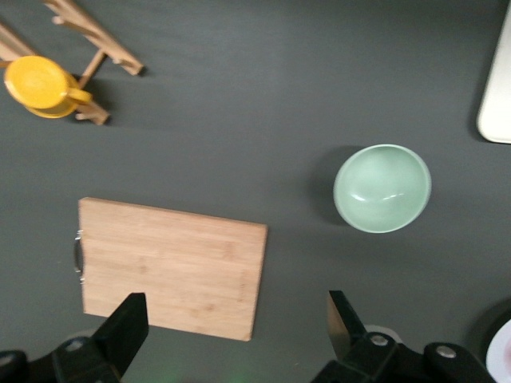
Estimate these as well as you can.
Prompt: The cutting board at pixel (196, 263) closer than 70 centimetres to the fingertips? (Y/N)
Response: Y

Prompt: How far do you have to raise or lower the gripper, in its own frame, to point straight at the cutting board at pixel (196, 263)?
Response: down: 9.5 centimetres

